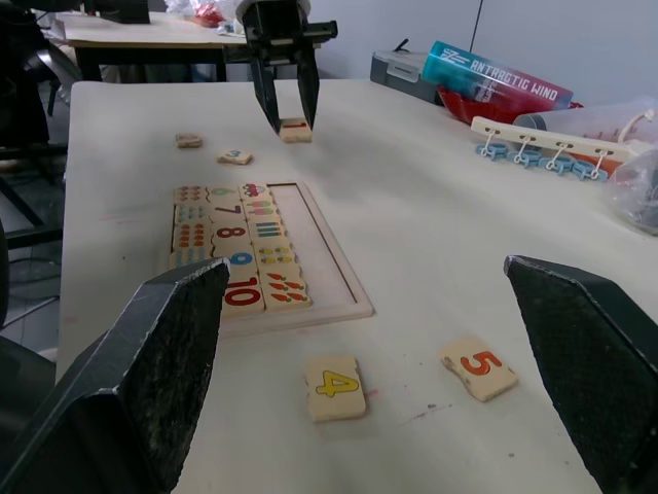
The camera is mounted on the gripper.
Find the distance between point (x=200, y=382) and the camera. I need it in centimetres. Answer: 8.3 cm
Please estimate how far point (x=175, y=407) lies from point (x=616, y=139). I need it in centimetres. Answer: 61.1 cm
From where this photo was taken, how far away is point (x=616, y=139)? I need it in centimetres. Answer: 50.5 cm
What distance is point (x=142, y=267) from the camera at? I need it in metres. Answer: 0.270 m
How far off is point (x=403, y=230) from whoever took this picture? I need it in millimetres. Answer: 334 mm
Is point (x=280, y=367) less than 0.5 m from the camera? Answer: yes
